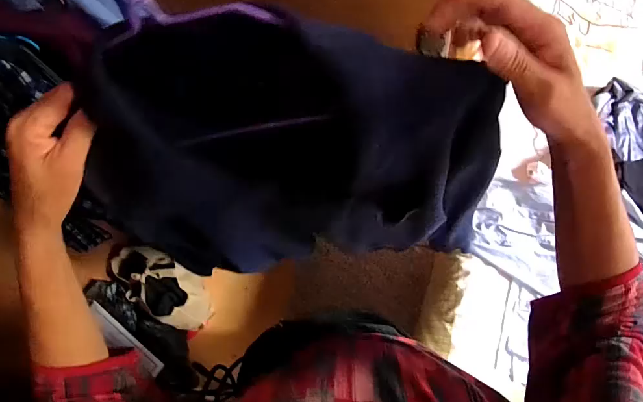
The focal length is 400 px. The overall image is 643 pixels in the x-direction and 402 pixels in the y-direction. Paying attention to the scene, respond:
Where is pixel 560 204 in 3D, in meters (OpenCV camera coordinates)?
(0.193, 0.007, 0.279)

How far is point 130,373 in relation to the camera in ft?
1.10

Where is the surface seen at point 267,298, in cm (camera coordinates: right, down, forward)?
(-17.8, 33.0, 131.2)

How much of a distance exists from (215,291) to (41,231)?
1.12m

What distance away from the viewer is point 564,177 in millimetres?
259

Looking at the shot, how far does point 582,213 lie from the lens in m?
0.25

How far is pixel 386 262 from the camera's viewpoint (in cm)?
136.5

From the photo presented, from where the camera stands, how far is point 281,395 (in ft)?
1.02

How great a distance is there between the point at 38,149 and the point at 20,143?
1.4cm

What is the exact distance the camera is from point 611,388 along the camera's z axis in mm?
214

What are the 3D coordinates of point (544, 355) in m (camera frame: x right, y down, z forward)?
(0.206, 0.148, 0.308)

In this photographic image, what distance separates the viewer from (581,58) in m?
1.06

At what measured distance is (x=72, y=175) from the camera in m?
0.23

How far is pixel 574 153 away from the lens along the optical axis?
0.773 ft
